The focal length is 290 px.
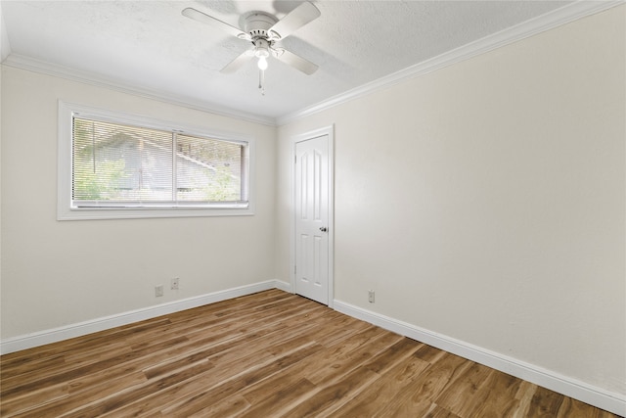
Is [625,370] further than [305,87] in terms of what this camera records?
No

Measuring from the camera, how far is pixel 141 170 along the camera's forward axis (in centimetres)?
318

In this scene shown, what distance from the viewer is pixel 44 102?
8.51 feet

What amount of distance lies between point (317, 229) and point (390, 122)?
5.15 feet

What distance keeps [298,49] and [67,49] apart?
188cm

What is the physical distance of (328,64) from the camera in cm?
259

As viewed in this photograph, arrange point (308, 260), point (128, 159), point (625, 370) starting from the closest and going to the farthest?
point (625, 370) < point (128, 159) < point (308, 260)

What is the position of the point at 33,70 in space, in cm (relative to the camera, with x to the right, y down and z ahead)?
(-246, -121, 253)

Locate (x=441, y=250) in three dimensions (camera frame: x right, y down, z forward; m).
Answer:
(1.13, 0.36, 2.53)

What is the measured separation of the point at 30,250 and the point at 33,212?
13.0 inches

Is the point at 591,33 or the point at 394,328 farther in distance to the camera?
the point at 394,328

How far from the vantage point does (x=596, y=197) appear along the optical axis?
180cm

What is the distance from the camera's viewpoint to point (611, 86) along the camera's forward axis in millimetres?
1746

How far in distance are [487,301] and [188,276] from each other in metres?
3.14

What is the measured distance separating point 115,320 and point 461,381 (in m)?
3.23

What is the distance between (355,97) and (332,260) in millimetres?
1917

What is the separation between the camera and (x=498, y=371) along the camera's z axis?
85.8 inches

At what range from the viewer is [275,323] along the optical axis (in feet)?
10.1

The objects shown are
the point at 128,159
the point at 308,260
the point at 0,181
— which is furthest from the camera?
the point at 308,260

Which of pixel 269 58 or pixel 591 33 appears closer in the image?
pixel 591 33

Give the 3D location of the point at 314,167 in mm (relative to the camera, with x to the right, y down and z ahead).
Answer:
(19, -535, 3748)

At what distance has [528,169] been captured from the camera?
6.75 ft

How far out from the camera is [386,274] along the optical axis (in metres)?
2.95
